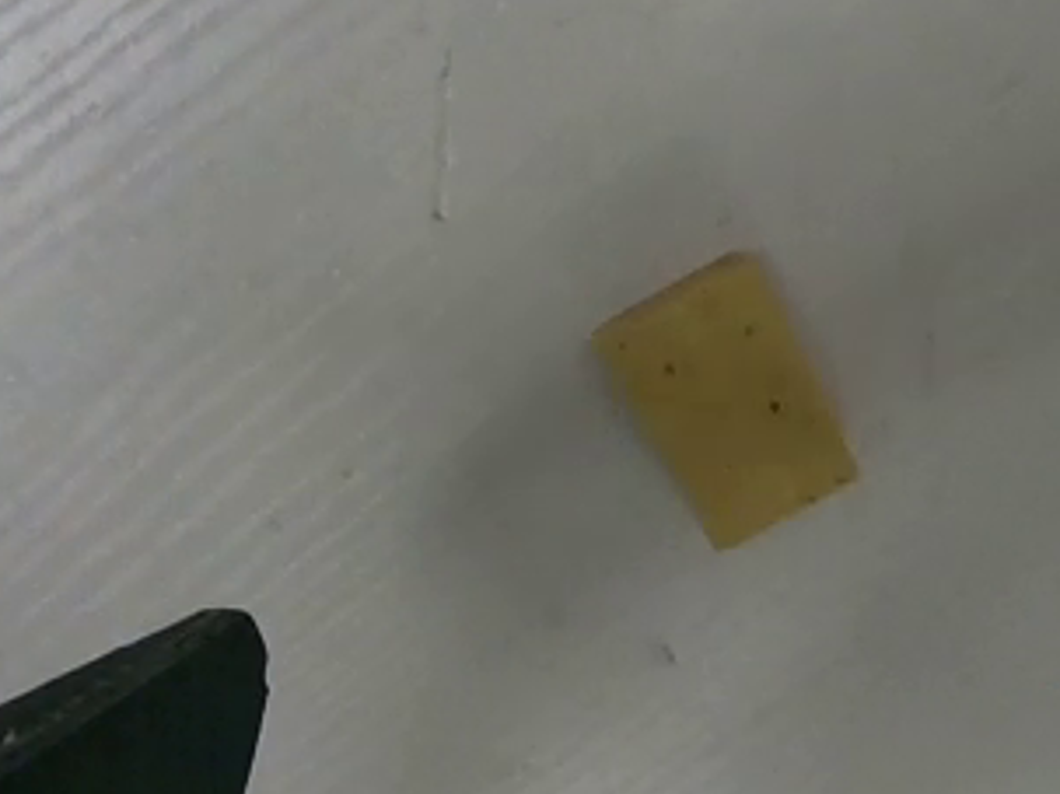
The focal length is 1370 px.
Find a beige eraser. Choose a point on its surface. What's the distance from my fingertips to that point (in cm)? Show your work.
Where the fingertips would meet: pixel (665, 642), depth ≈ 14.9 cm
Beige eraser: pixel (711, 369), depth ≈ 16.6 cm
Forward = object depth - fingertip depth = 16.6 - 14.9 = 1.7 cm
Right of the fingertips ≈ 0.5 cm
Down from the fingertips ≈ -3.1 cm
Total distance = √(forward² + right² + down²) = √(1.7² + 0.5² + (-3.1)²) = 3.6 cm
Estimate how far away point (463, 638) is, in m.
0.187
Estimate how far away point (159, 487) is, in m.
0.176
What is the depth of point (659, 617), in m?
0.189
